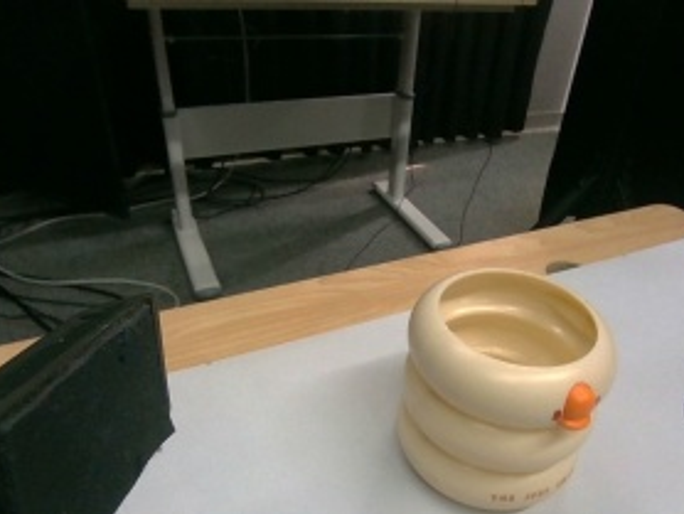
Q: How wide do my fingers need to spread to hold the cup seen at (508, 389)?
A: My estimate is 9.0 centimetres.
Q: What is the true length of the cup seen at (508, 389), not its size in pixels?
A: That's around 12.8 centimetres.
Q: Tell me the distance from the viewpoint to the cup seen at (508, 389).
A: About 23.2 centimetres from the camera.
